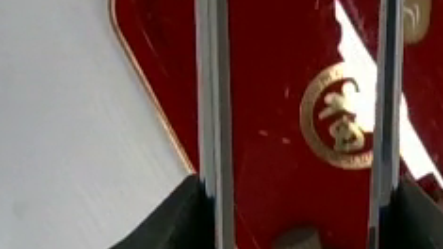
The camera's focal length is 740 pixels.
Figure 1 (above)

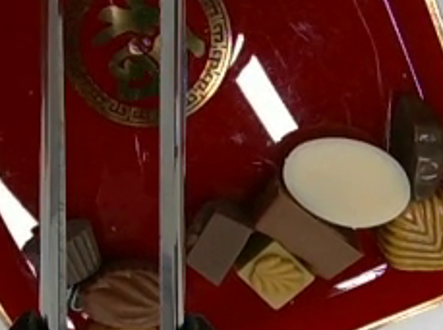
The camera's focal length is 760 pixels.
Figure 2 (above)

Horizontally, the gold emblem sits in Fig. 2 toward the left.
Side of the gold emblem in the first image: right.
